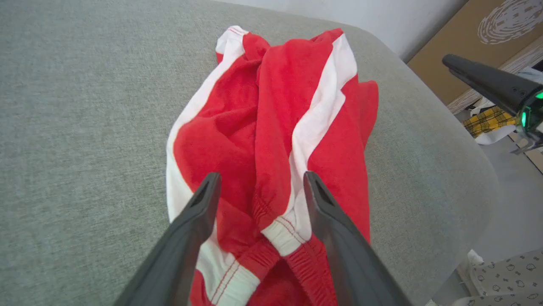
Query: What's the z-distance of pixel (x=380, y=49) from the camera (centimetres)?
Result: Roughly 50.2 cm.
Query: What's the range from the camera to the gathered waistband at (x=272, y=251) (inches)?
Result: Roughly 4.7 in.
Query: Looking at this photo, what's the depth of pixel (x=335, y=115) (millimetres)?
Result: Roughly 173 mm.
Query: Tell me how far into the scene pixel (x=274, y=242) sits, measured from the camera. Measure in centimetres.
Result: Roughly 11.8 cm.
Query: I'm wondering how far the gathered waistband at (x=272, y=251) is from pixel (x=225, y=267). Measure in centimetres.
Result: Roughly 2.7 cm.
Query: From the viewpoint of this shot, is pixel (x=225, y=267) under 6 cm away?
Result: No.
